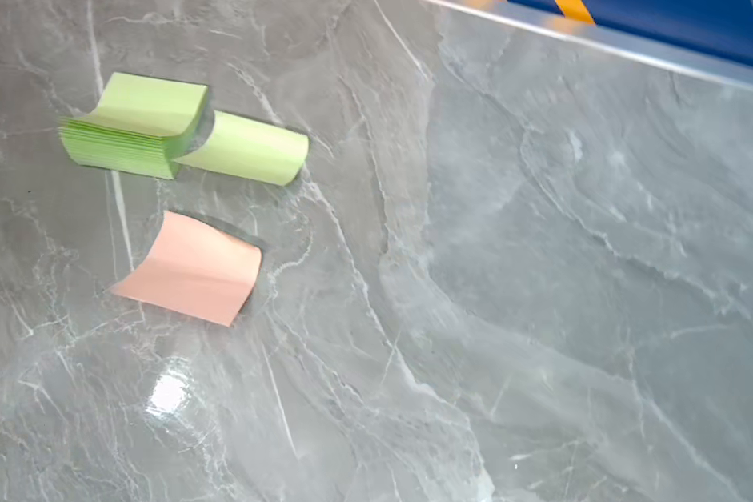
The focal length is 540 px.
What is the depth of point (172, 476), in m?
0.303
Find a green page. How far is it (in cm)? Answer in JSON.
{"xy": [251, 149], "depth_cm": 38.7}
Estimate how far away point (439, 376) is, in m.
0.326
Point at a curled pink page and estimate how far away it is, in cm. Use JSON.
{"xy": [198, 272], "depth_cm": 35.5}
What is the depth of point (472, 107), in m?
0.415
